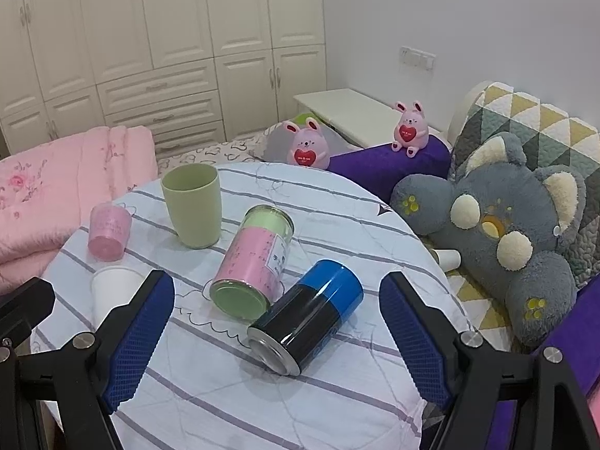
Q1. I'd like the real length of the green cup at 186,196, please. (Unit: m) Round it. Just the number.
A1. 0.12

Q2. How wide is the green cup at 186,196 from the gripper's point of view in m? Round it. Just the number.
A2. 0.07

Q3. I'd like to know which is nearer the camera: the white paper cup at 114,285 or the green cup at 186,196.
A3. white paper cup

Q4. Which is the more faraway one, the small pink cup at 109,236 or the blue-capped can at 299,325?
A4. small pink cup

